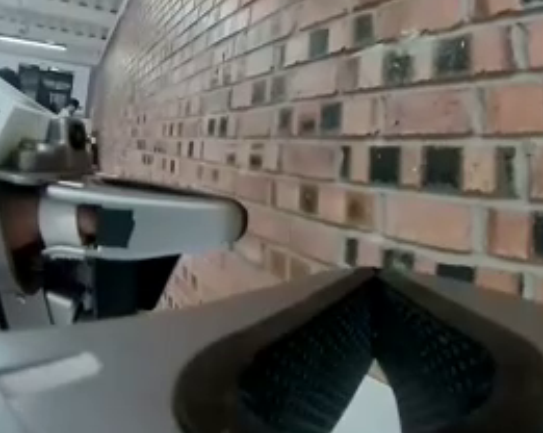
From the camera's point of view, which is nearer: the point at (356, 219) or the point at (467, 255)? Reply in plain English.

The point at (467, 255) is nearer the lens.

Distance of the point at (294, 211) from the lens? Reply in plain English.

The point at (294, 211) sits about 522 mm away.

I'd like the distance from the camera to the point at (219, 188). Reply in plain English.

That's 764 mm.

Which is farther away in this picture, the point at (196, 111) or the point at (500, 250)? Reply in plain English.

The point at (196, 111), by depth.

What's the spatial distance between the point at (356, 219) and the point at (294, 211)? Reply in plain English.

About 137 mm, straight-line.

